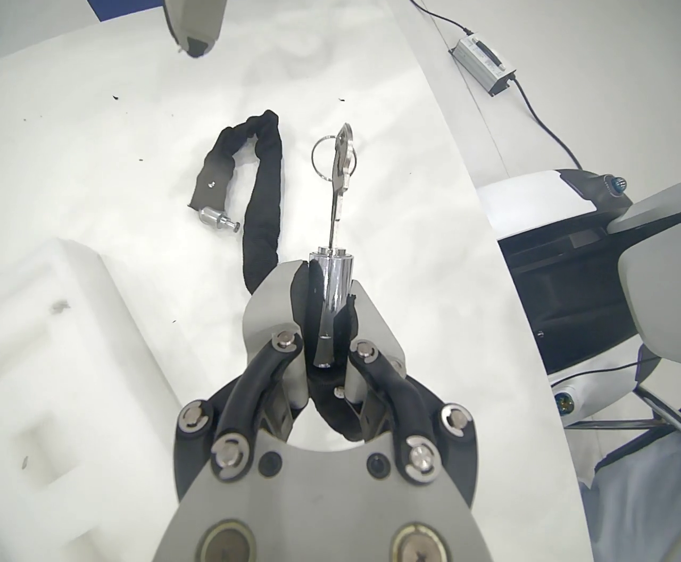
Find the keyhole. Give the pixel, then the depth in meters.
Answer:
[332, 248], 0.113 meters

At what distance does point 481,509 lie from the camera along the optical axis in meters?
0.219

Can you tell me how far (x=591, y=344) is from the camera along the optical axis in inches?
21.35

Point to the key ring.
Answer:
(312, 155)

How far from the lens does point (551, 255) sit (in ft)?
1.983

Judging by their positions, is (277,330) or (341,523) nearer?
(341,523)

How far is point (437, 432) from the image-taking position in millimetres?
69

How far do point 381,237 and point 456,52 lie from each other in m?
1.384

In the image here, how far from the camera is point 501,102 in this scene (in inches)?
41.76

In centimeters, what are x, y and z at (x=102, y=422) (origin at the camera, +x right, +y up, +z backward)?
(-17.0, -10.4, -18.1)

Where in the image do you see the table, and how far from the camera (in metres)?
[134,106], 0.266 metres

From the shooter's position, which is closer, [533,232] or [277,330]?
[277,330]

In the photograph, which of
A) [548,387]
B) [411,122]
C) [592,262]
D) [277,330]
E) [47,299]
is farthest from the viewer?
[592,262]

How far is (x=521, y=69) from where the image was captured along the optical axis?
3.622 ft

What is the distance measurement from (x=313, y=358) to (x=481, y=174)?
1176 mm

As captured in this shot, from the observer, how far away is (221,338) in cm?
23.2

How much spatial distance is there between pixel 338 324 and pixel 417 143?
265 mm

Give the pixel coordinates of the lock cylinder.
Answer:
[334, 277]

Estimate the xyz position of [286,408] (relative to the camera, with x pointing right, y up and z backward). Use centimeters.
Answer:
(-1.4, -4.3, -8.8)

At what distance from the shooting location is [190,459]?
0.062 metres

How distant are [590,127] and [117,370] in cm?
186.2
